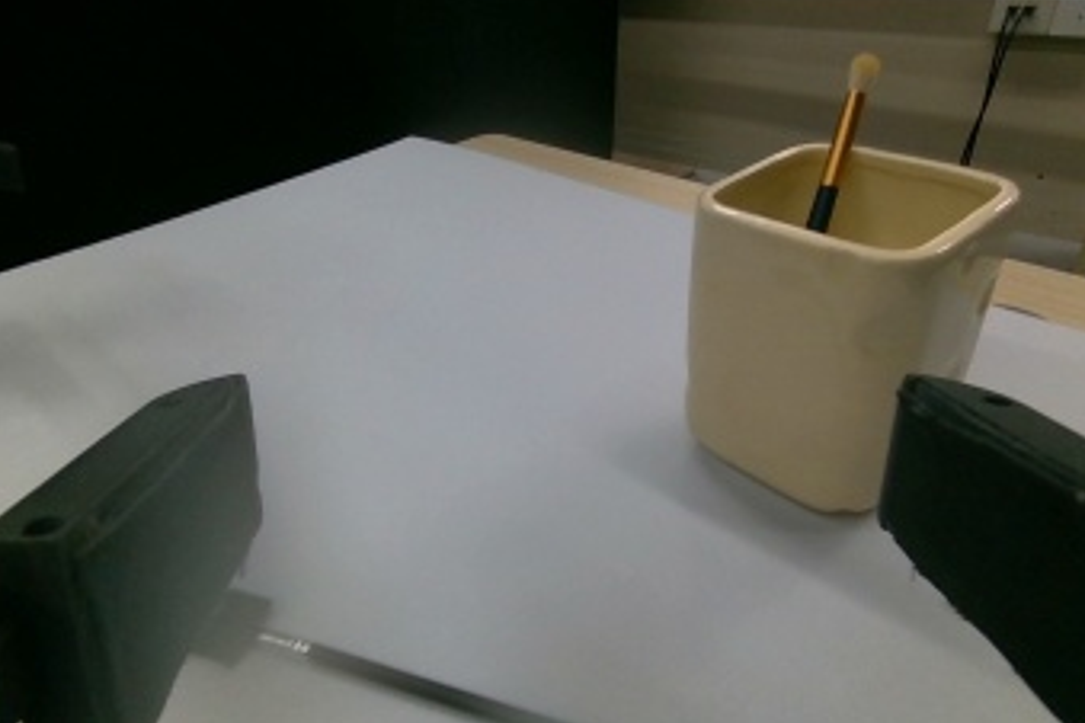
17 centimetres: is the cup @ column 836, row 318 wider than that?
no
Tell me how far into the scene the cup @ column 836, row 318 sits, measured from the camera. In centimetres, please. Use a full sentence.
In camera coordinates, the cup @ column 836, row 318 has a depth of 20.9 centimetres.
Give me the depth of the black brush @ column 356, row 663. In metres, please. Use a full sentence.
From where the picture was taken, the black brush @ column 356, row 663 is about 0.225 metres away.
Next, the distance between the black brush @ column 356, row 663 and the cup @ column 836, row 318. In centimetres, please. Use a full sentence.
A string stretched from the black brush @ column 356, row 663 to the cup @ column 836, row 318 would measure 18.6 centimetres.
